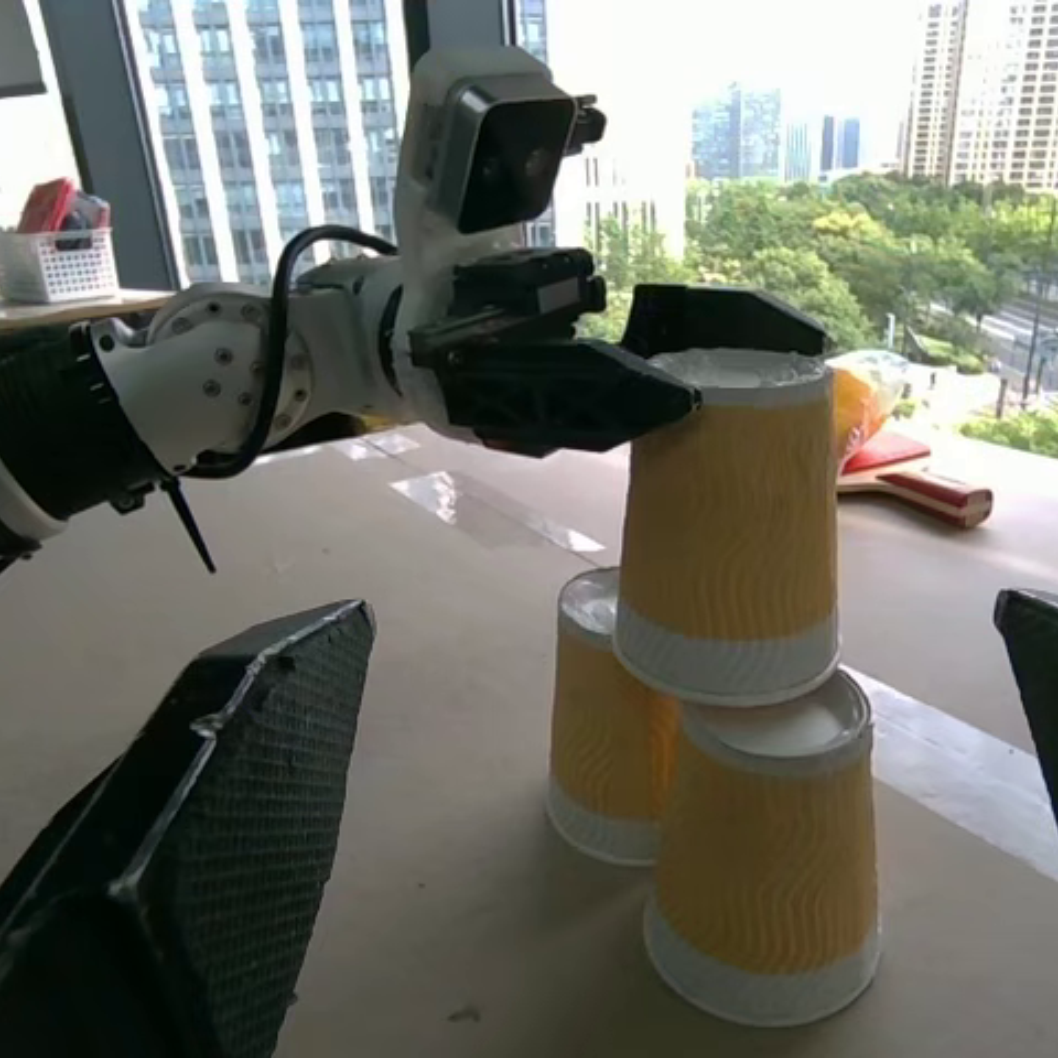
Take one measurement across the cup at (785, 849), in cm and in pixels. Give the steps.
Actual size: about 5.9 cm
Edges: (663, 854), (874, 846)
Apparent size = sqrt((874 - 663)^2 + (854 - 846)^2) = 211 px
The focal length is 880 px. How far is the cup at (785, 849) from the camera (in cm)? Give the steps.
Depth = focal length * actual size / apparent size = 880 * 5.9 / 211 = 24.6 cm
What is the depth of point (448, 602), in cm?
47.5
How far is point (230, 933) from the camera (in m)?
0.066
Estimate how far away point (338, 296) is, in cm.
30.2
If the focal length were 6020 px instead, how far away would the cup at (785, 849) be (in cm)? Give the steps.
Depth = focal length * actual size / apparent size = 6020 * 5.9 / 211 = 168.3 cm
